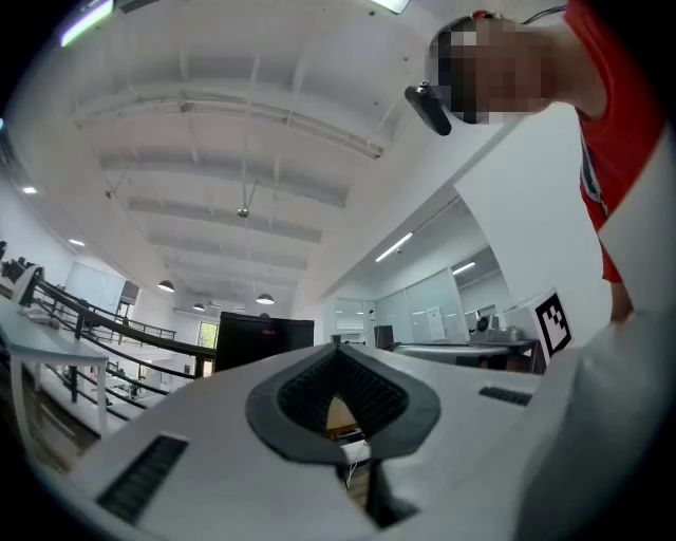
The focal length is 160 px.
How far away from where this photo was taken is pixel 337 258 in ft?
9.85

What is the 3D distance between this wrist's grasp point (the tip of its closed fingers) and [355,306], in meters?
5.02

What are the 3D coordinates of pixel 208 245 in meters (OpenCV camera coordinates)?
(-4.145, -0.723, 4.296)

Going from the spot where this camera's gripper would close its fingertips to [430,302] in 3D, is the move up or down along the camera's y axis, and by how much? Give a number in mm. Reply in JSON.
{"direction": "down", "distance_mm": 734}

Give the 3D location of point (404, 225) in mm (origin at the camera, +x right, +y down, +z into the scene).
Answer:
(700, -450, 1586)

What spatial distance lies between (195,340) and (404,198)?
910.8 centimetres

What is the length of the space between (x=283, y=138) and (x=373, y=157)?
4.592 ft

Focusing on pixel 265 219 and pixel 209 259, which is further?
pixel 209 259

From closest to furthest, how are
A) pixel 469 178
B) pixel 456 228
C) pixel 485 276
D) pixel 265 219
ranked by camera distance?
1. pixel 469 178
2. pixel 456 228
3. pixel 265 219
4. pixel 485 276

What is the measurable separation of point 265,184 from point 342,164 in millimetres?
1422

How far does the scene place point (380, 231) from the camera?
1864 millimetres

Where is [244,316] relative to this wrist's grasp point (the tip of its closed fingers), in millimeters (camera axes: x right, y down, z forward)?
(-416, 159, 518)

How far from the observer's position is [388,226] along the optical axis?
1.74 m

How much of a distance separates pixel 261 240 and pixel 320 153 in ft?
9.89

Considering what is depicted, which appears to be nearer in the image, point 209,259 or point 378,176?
point 378,176

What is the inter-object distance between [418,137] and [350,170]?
1.39 meters

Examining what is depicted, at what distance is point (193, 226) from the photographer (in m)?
3.48

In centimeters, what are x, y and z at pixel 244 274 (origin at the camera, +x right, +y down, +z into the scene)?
(-358.7, 23.4, 564.7)

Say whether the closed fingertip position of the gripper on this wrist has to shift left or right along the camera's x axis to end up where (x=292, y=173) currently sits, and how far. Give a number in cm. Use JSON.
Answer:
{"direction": "left", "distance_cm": 82.6}

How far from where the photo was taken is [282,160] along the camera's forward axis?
2304 mm

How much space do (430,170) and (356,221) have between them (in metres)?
1.40

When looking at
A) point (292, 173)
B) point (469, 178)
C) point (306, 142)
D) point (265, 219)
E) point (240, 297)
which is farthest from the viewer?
point (240, 297)

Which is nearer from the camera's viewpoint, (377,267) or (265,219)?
(265,219)

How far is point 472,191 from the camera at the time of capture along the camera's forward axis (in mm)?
919

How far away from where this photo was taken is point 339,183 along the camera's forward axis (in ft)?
9.22

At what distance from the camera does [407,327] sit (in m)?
3.75

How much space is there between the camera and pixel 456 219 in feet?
9.48
